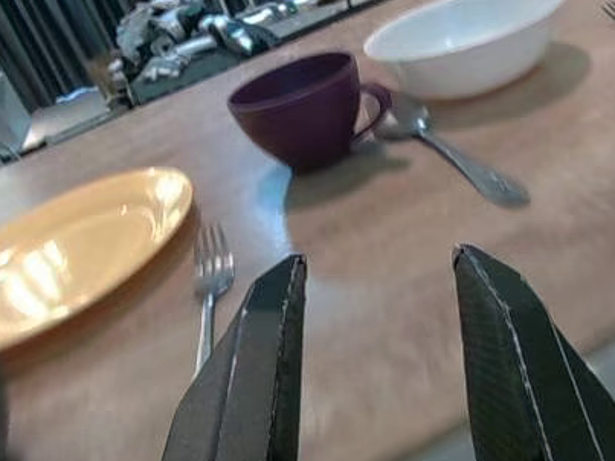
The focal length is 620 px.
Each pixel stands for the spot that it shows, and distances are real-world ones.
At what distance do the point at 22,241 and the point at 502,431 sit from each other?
0.50m

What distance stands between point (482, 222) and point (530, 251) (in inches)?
1.50

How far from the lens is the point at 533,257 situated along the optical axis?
269 mm

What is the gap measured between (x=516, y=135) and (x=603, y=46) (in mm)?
134

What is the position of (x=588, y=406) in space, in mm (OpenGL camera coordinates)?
(32, -20, -69)

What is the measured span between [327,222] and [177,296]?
0.313ft

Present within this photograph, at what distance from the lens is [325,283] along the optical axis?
1.028ft

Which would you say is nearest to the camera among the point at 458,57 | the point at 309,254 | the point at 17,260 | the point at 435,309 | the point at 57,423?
the point at 435,309

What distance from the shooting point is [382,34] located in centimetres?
51.8

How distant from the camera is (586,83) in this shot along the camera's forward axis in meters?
0.40

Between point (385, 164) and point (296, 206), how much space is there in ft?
0.21

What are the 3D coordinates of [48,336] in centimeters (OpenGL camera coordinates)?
(-14.9, -6.1, -36.7)

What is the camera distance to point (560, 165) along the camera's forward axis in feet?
1.07

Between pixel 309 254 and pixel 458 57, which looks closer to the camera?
pixel 309 254

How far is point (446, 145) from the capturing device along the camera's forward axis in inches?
15.55

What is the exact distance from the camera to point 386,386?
9.29 inches

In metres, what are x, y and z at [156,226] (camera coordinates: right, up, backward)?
(-0.104, 0.003, -0.434)

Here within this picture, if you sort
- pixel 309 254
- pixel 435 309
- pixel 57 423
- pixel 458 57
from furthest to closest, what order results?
pixel 458 57 > pixel 309 254 > pixel 57 423 > pixel 435 309

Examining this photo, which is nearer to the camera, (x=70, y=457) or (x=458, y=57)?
(x=70, y=457)

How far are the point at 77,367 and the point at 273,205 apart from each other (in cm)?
15.3

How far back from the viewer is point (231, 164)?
0.50 meters

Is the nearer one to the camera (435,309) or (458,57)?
(435,309)

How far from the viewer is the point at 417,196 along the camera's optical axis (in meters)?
0.36
